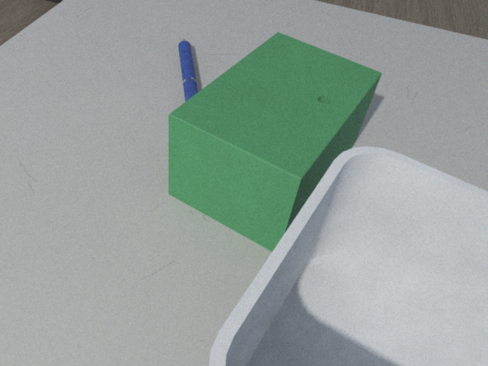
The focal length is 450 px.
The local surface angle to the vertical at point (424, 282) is 0°.
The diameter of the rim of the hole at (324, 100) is 0.7 cm.
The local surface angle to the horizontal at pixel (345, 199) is 89°.
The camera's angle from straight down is 45°.
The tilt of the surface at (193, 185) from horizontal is 90°.
